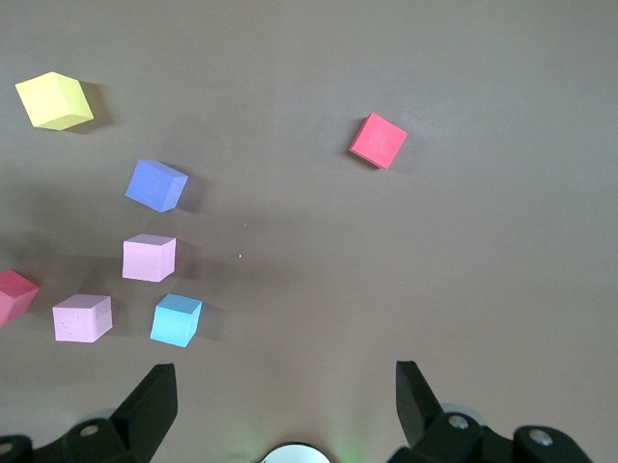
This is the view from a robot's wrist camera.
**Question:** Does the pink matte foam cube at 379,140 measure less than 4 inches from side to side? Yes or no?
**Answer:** yes

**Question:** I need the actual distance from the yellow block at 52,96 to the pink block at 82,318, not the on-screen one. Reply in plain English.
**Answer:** Straight line: 13.4 inches.

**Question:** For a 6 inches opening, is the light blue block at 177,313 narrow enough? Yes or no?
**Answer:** yes

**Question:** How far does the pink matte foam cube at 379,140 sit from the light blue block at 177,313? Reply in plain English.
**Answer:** About 16.3 inches, straight-line.

